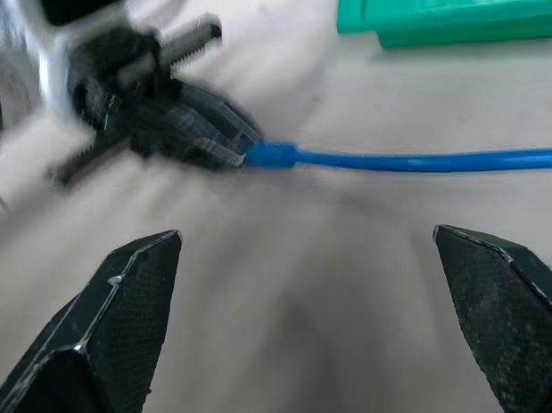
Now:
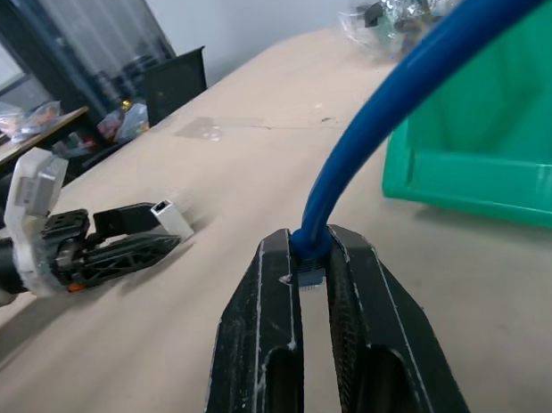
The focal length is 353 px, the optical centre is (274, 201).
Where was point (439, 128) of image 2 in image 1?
out of view
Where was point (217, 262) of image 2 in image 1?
hidden
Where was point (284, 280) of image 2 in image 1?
on the gripper
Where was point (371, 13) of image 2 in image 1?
out of view
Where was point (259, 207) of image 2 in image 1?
hidden
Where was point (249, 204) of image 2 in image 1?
hidden
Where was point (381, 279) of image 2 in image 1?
on the gripper
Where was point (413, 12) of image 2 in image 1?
out of view
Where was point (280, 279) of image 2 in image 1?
on the gripper
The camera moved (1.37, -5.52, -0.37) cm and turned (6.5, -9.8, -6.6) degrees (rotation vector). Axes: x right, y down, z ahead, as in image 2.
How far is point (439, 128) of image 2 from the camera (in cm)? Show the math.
Same point in image 1: out of view, so can't triangulate
Depth: about 18.4 cm
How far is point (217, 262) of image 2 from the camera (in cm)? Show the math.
Same point in image 1: hidden, so can't triangulate
Depth: about 25.8 cm
